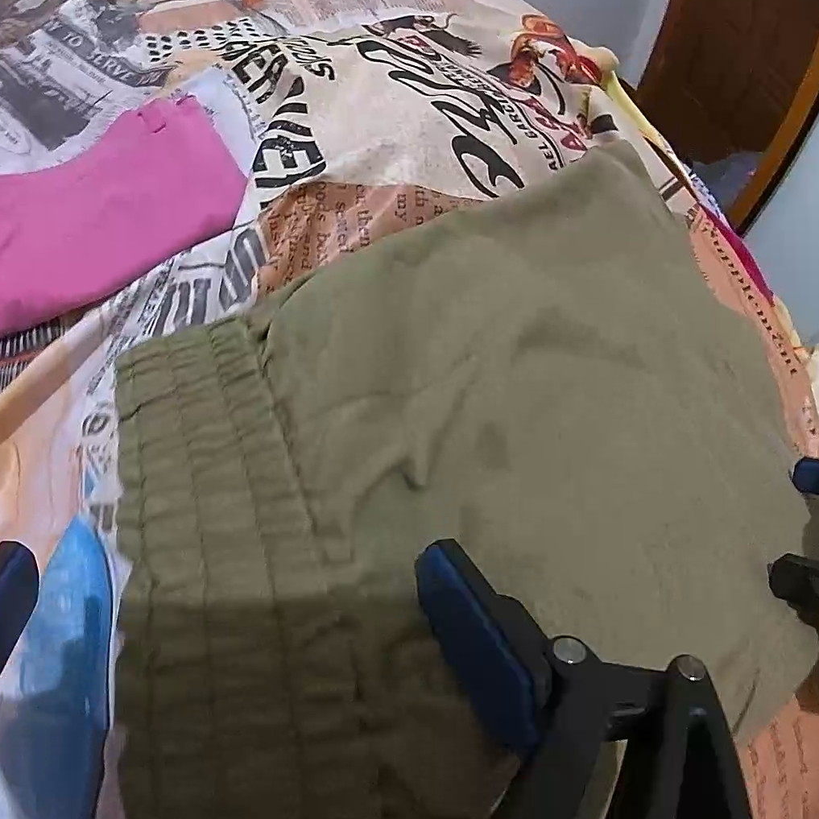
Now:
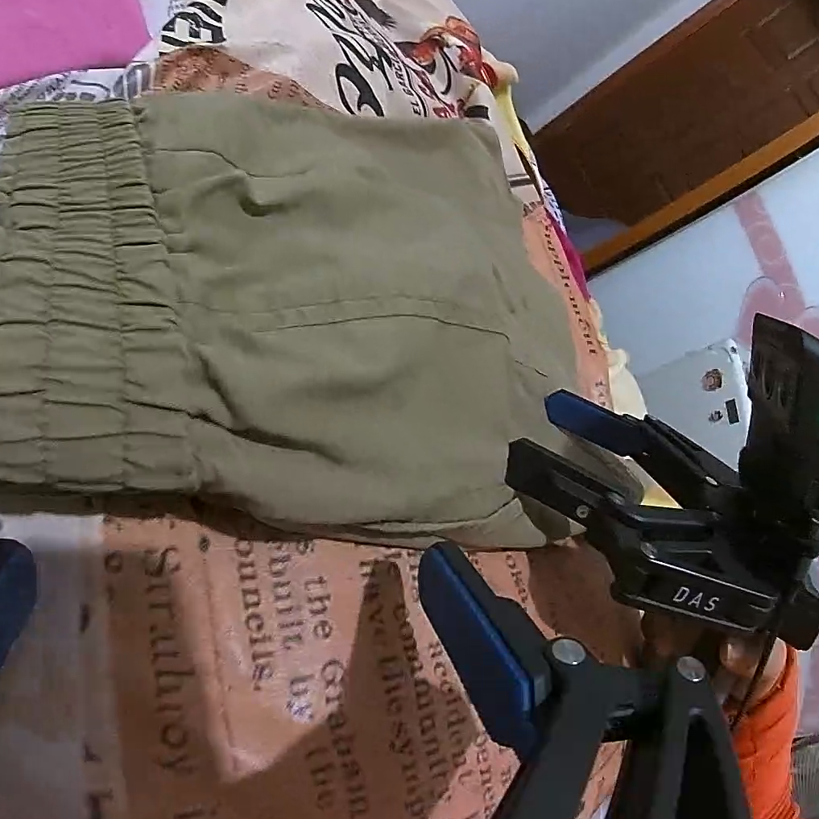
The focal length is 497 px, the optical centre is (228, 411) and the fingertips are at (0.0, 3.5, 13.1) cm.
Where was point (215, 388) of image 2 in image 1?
[398, 731]
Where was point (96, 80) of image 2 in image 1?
[205, 259]
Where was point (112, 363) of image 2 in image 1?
[284, 712]
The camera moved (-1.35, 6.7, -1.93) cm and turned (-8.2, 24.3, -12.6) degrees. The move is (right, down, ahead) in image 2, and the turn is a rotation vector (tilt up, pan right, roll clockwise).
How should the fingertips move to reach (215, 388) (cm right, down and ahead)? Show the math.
Same point in image 1: (398, 731)
Lens distortion: too large to triangulate
Depth ≈ 12.2 cm
Right of the camera = (x − centre x) × depth / focal length = (215 − 228) × 12.2 / 497 = -0.3 cm
Down from the camera = (y − centre y) × depth / focal length = (388 − 411) × 12.2 / 497 = -0.6 cm
From the fingertips = (right, down, depth) − fingertips = (-0.3, -0.6, 12.2) − (0.0, 3.5, 13.1) = (-0.3, -4.1, -0.9) cm
Between the fingers? no
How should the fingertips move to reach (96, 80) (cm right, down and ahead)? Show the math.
Same point in image 1: (205, 259)
Lens distortion: too large to triangulate
Depth ≈ 23.4 cm
Right of the camera ≈ -7.7 cm
Down from the camera ≈ -19.2 cm
From the fingertips = (right, down, depth) − fingertips = (-7.7, -19.2, 23.4) − (0.0, 3.5, 13.1) = (-7.7, -22.7, 10.3) cm
Between the fingers? no
